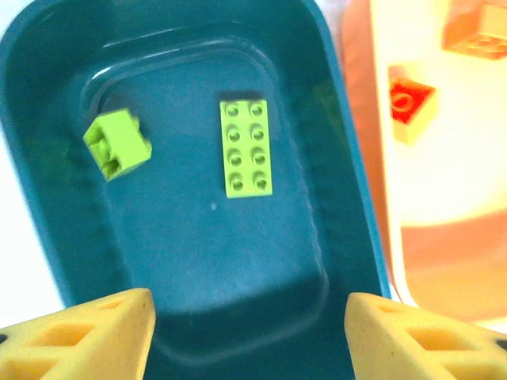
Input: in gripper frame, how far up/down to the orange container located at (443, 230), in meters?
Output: 0.063 metres down
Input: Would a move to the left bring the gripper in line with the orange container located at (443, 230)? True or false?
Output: False
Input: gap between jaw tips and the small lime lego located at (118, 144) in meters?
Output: 0.128 metres
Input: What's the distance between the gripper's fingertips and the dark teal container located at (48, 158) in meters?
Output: 0.135 metres
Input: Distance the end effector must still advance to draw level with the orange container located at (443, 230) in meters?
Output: 0.139 metres
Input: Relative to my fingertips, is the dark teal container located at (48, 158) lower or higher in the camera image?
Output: Higher
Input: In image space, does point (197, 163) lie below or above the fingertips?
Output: Above
